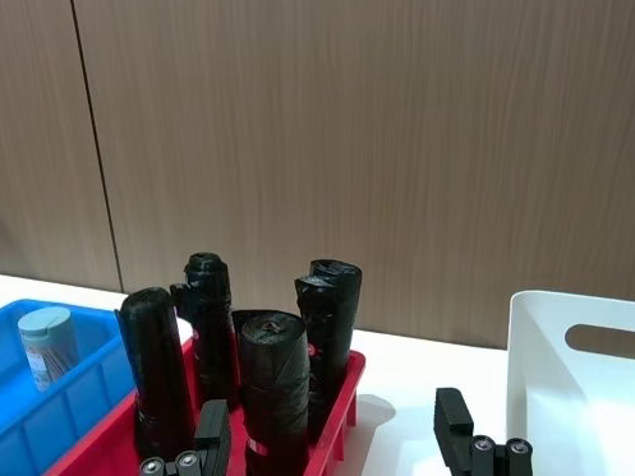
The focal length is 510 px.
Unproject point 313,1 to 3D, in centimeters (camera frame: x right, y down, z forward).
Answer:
(-0.4, -25.2, 54.2)

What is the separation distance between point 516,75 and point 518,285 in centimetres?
23.0

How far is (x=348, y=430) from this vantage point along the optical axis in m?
0.48

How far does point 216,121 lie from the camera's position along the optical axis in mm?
624

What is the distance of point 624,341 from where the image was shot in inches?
21.57

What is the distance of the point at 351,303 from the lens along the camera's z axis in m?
0.42

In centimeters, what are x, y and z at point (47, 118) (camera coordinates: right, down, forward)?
(-37.4, -16.7, 70.1)

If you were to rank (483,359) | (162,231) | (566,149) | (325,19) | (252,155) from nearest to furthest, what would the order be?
(566,149) < (325,19) < (483,359) < (252,155) < (162,231)

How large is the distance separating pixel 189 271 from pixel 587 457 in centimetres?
39.3

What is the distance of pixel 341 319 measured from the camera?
425 millimetres

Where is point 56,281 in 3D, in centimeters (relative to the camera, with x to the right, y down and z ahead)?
(-41.5, 6.9, 79.9)

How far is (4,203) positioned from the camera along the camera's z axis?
77.9cm

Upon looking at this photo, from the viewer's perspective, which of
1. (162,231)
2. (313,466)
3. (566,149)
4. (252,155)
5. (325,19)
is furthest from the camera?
(162,231)

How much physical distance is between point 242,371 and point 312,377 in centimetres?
11.4

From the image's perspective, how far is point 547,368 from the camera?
0.51m

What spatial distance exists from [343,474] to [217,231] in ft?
1.19

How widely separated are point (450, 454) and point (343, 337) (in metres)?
0.29

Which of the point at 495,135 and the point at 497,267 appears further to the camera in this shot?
the point at 497,267

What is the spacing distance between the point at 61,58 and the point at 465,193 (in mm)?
542

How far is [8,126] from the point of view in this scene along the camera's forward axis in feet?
2.39

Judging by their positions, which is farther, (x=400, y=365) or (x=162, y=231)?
(x=162, y=231)

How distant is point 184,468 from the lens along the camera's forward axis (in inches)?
5.23

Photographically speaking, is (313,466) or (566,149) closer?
(313,466)
